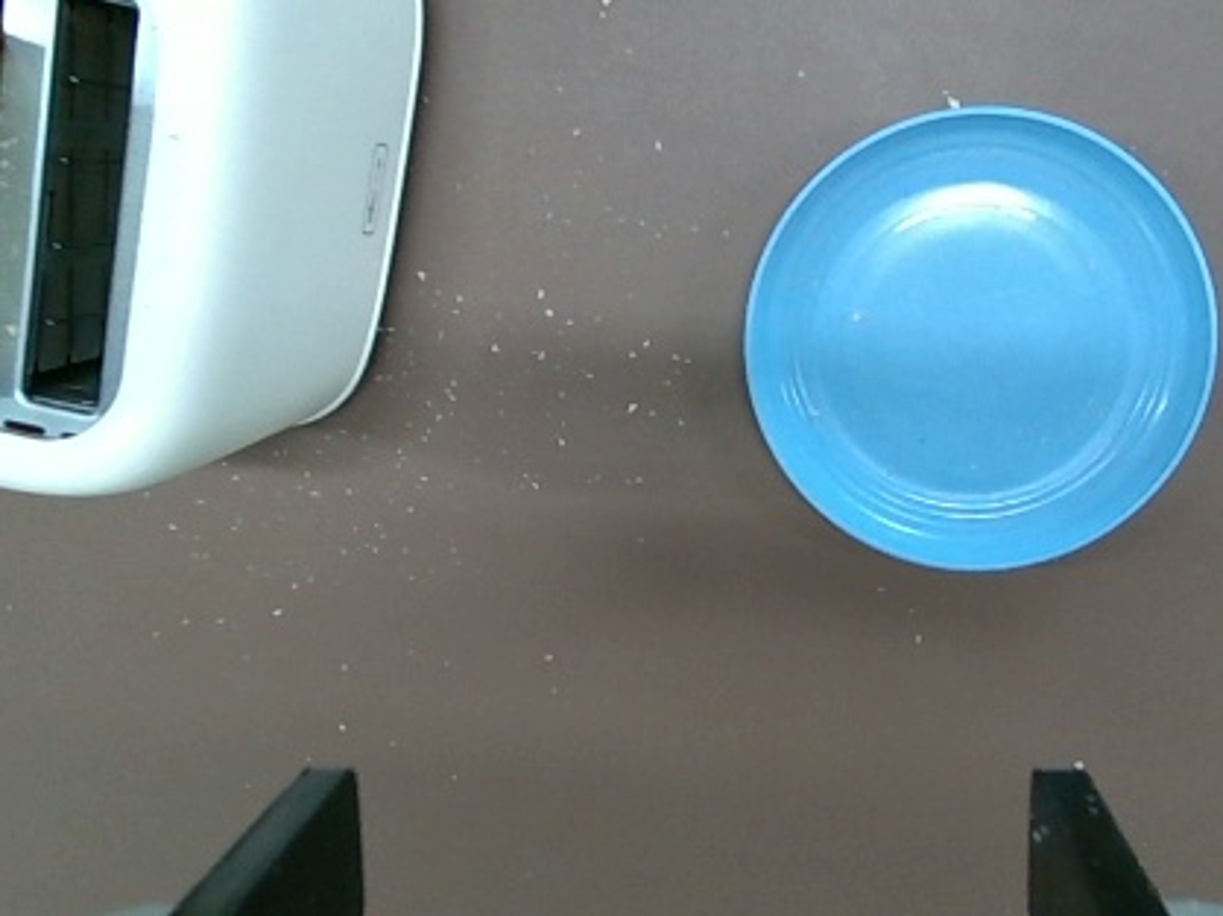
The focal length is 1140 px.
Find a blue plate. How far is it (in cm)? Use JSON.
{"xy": [984, 299], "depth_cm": 49.4}
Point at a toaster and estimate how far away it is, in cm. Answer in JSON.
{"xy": [212, 13], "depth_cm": 33.4}
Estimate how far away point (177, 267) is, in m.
0.345
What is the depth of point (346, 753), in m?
0.549
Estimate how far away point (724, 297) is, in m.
0.505
